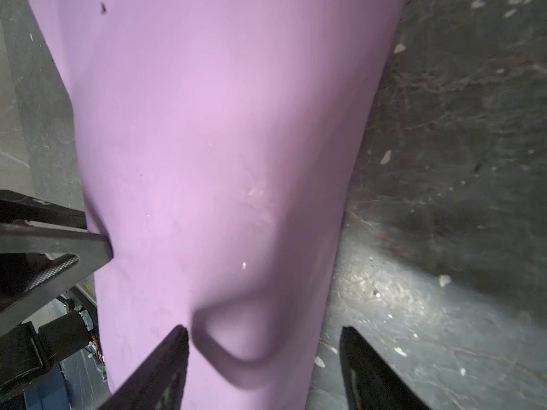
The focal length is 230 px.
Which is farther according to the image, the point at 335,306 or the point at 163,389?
the point at 335,306

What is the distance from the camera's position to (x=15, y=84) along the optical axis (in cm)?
40.8

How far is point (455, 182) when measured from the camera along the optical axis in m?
0.104

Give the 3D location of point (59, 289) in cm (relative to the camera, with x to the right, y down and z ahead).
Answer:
(-12.1, 4.5, 12.6)

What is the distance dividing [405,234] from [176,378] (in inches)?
4.54

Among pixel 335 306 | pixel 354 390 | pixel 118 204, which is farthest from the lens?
pixel 335 306

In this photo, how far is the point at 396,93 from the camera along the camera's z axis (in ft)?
0.360

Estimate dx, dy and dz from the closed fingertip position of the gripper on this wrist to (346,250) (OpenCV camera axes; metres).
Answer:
(0.047, -0.026, 0.042)

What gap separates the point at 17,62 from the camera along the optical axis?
1.235 feet

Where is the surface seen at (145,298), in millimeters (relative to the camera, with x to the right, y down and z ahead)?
(-67, 46, 118)

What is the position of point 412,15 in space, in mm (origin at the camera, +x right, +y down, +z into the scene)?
(60, -77, 101)

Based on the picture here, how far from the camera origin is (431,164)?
0.353ft

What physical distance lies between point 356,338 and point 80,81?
15.4 cm

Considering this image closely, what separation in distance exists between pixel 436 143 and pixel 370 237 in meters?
0.052

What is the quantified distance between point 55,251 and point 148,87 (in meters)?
0.103

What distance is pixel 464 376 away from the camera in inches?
4.61

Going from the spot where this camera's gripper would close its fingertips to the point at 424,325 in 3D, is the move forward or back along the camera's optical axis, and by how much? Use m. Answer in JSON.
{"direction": "forward", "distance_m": 0.028}

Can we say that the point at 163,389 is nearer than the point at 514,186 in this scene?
Yes

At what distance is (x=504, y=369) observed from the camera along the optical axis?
0.355 feet

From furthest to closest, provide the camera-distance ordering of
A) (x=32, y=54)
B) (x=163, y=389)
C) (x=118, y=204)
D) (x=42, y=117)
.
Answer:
(x=42, y=117), (x=32, y=54), (x=118, y=204), (x=163, y=389)

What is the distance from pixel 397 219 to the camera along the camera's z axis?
0.391 feet

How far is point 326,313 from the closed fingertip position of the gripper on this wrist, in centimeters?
7.1

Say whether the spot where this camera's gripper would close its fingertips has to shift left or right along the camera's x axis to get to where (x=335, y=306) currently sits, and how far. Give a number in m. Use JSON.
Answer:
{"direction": "right", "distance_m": 0.044}

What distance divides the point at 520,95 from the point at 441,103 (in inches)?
0.92

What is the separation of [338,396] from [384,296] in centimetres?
8.2

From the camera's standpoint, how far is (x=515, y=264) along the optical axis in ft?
0.327

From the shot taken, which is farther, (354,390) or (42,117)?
(42,117)
